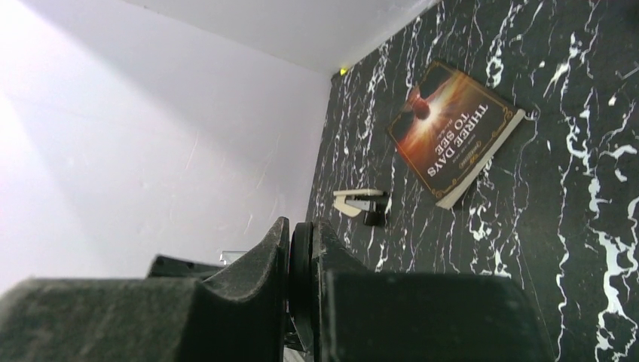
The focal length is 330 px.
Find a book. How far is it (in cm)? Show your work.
Pixel: (454, 124)
Edge pixels: (413, 170), (481, 84)
Apparent size = sqrt((481 - 413)**2 + (170 - 84)**2) = 110 px
Actual size ~ 14.1 cm
Depth = focal length * actual size / apparent size = 330 * 14.1 / 110 = 42.3 cm
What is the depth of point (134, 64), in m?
0.79
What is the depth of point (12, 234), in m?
0.69
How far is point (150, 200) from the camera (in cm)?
79.1
